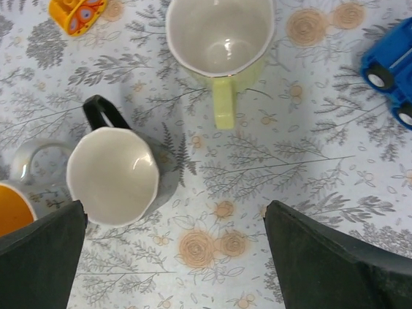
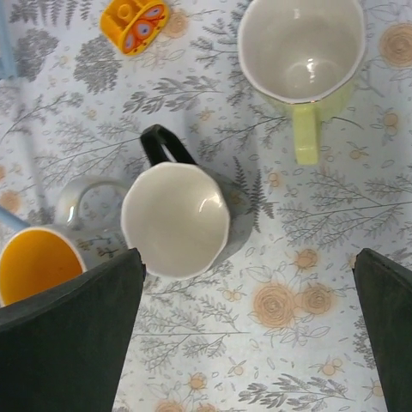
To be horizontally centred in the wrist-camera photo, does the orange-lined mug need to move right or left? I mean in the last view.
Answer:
Right
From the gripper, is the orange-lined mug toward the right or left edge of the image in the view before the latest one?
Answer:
Left
